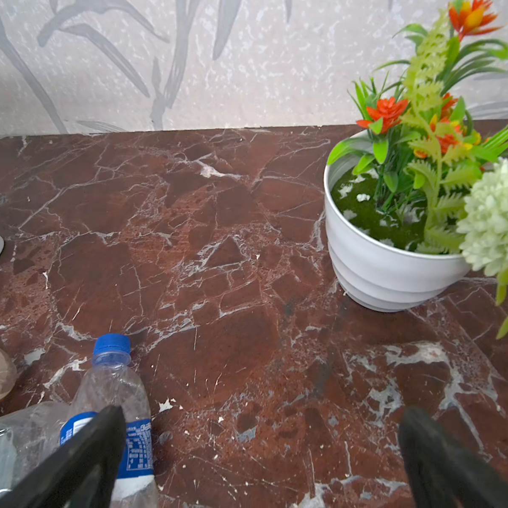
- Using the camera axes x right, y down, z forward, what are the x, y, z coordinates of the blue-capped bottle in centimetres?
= (-11.8, 9.8, 23.2)
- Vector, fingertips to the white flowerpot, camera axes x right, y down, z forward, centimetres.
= (9.3, -3.6, 10.7)
